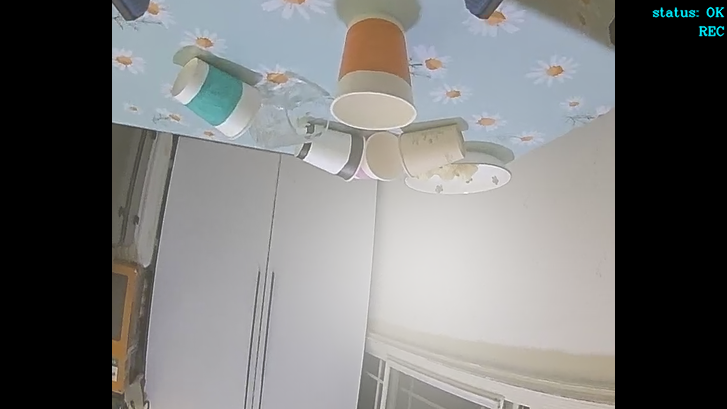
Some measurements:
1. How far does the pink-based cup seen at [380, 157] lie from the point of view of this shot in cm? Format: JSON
{"answer_cm": 59.0}
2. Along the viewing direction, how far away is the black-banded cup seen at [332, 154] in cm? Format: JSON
{"answer_cm": 57.2}
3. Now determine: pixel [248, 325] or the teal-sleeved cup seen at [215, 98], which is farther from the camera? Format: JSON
{"answer": "pixel [248, 325]"}
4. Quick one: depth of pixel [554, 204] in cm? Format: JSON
{"answer_cm": 91.3}
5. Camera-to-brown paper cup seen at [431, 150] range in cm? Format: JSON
{"answer_cm": 55.2}
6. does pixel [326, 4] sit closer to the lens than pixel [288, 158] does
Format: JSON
{"answer": true}
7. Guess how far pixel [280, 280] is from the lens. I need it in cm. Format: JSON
{"answer_cm": 176.1}
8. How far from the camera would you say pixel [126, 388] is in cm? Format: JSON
{"answer_cm": 123.6}
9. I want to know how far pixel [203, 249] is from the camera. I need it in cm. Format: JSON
{"answer_cm": 165.7}
